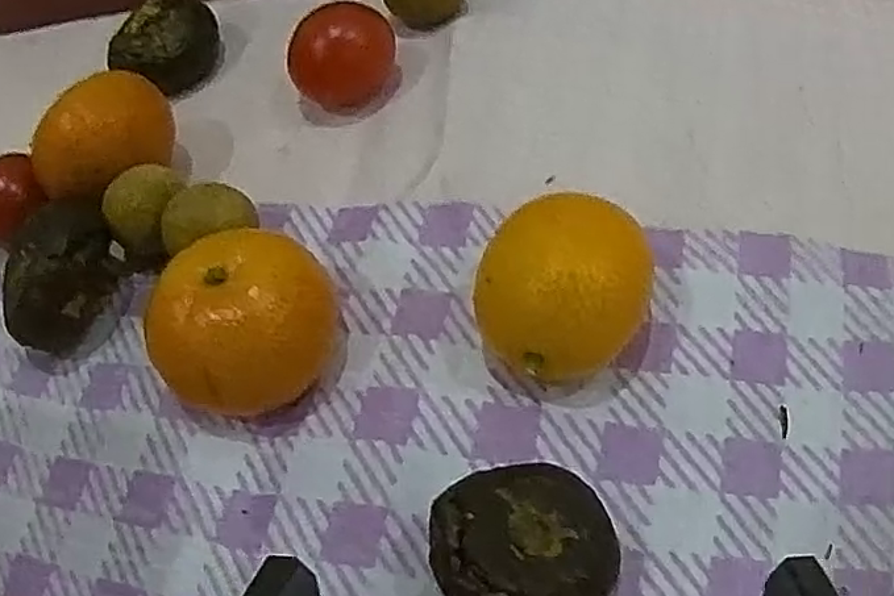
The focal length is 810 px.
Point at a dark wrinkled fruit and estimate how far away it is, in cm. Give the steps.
Position in the image: (520, 537)
Edge pixels: (436, 580), (609, 522)
Size in the image = √((609 - 436)² + (580 - 522)²) = 182 px
Physical size ≈ 3.2 cm
Depth = focal length · physical size / size in the image = 810 · 3.2 / 182 = 14.2 cm
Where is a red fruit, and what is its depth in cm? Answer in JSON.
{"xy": [345, 45], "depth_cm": 20.6}
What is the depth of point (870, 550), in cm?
15.4
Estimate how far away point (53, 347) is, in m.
0.18
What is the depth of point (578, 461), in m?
0.17
